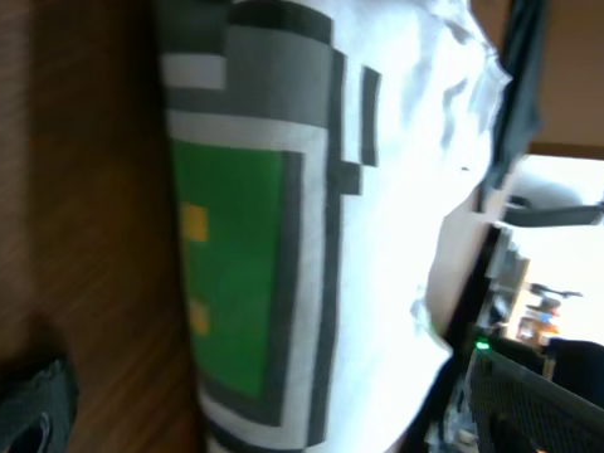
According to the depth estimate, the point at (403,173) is one hundred twenty-six millimetres from the camera.
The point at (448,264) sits four hundred twenty-four millimetres from the camera.
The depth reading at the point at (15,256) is eighty millimetres.
